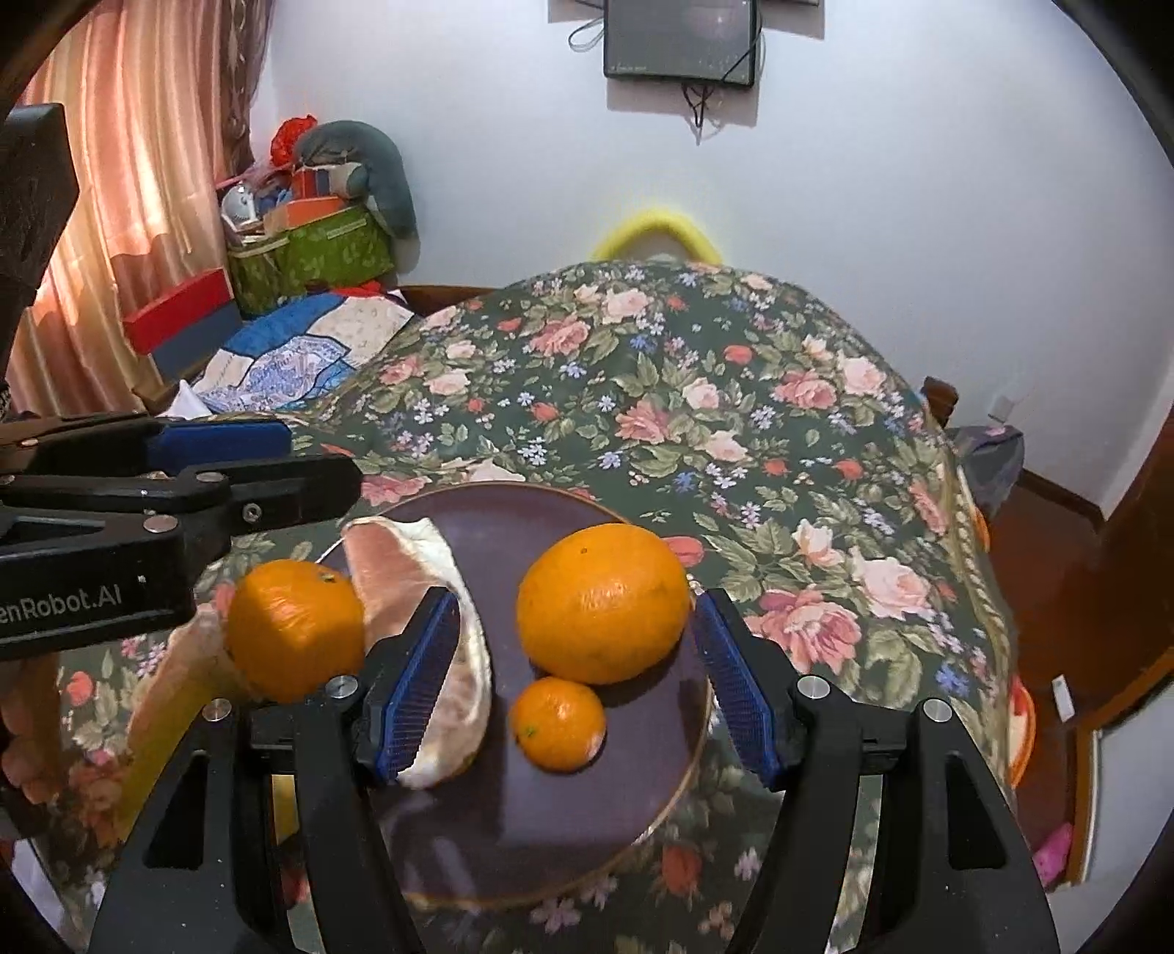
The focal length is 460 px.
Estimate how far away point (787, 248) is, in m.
1.038
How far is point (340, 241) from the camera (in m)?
1.204
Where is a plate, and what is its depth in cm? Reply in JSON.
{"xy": [507, 833], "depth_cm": 12.5}
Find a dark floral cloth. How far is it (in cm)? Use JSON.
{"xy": [715, 405], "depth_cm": 38.1}
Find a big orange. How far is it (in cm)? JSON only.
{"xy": [605, 601], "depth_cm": 14.5}
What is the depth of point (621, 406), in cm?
38.1
